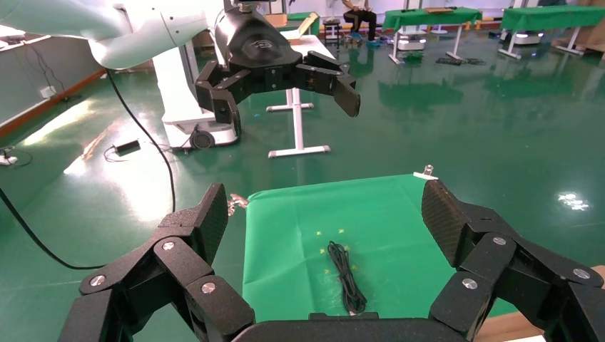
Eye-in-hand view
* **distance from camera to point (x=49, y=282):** 131 centimetres.
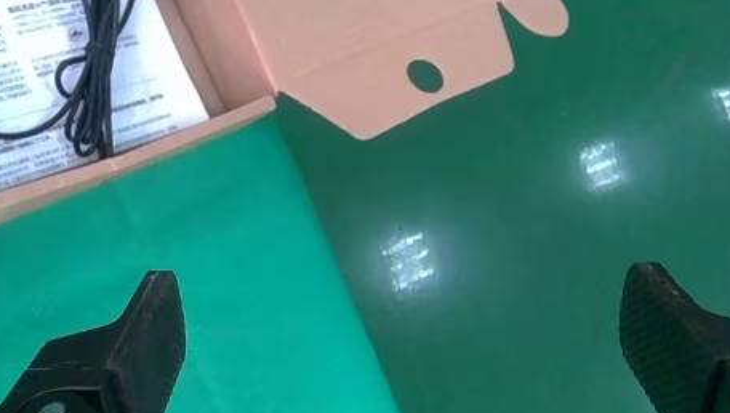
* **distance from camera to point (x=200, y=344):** 38 centimetres.
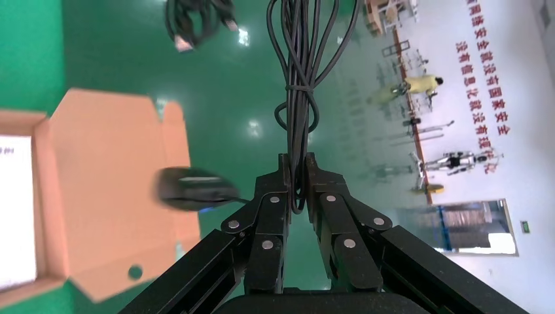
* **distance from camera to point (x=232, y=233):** 10 centimetres.
